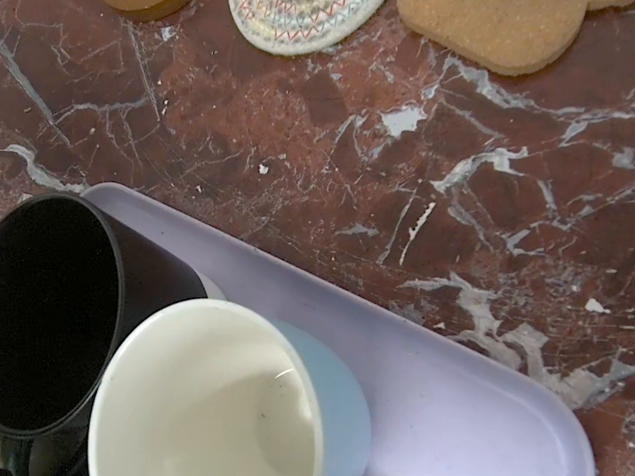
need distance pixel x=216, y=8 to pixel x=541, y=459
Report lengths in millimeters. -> approximately 295 millimeters
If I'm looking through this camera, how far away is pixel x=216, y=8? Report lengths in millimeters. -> approximately 332 millimeters
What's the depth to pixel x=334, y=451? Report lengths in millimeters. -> approximately 149 millimeters
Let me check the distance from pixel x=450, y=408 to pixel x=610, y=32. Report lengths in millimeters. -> approximately 171 millimeters
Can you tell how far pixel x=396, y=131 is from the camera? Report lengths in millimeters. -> approximately 271 millimeters
